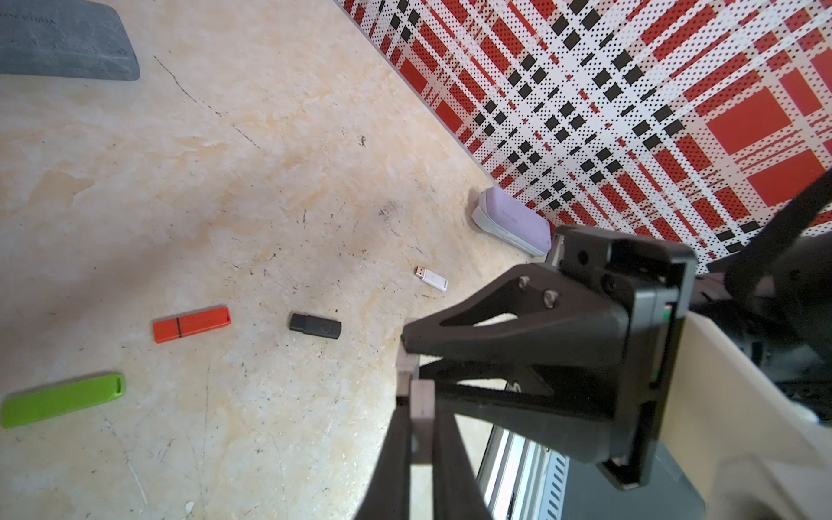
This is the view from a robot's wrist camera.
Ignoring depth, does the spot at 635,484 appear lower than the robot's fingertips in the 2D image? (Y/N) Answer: Y.
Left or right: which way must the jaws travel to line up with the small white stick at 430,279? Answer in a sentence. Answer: The lateral correction needed for the small white stick at 430,279 is to the right.
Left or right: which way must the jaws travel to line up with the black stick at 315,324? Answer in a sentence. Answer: The lateral correction needed for the black stick at 315,324 is to the left.
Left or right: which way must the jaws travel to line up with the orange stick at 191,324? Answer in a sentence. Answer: The lateral correction needed for the orange stick at 191,324 is to the left.
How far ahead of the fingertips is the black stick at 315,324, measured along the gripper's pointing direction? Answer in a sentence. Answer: The forward distance from the fingertips along the gripper's axis to the black stick at 315,324 is 193 mm.
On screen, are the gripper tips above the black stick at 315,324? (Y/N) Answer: N.
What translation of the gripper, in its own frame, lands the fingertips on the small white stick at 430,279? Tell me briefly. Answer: You'd move 16 mm right, 134 mm down and 308 mm forward.
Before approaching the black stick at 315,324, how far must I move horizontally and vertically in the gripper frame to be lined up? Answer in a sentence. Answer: It's 115 mm left and 118 mm down in the gripper's frame.
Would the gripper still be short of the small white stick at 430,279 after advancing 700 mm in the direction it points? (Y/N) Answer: N
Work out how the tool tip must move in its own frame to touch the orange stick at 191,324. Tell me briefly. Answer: Go 207 mm left, 82 mm down and 148 mm forward.
